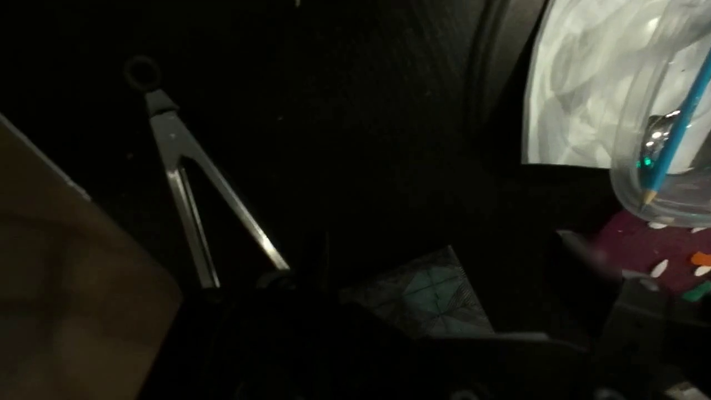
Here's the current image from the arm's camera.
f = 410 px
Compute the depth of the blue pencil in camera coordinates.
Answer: I'd estimate 9.4 inches.
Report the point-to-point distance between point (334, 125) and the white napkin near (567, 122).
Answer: Around 6.5 inches, point to point.
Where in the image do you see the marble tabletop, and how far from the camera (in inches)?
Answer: I can't tell, because I don't see any marble tabletop.
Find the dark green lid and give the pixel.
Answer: I can't find the dark green lid in this picture.
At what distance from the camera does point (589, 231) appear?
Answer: It's about 14.2 inches away.
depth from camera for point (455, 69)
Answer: 11.2 inches, roughly.
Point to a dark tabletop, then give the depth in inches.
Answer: (344, 149), 12.0 inches
